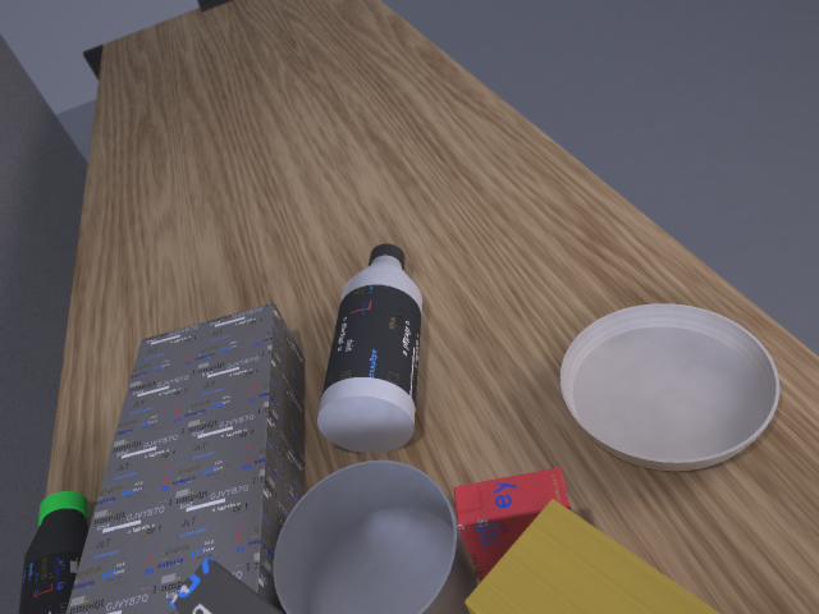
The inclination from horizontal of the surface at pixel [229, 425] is 0 deg.
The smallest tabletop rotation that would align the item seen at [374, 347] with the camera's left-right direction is 87 deg.
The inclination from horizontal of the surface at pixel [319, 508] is 90 deg.
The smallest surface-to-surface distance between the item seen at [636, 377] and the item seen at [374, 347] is 10 cm.
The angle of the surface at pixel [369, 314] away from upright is 83 deg.
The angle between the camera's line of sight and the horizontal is 41 deg.
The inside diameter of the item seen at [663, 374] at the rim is 12 cm.
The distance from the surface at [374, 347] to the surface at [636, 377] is 18 cm.
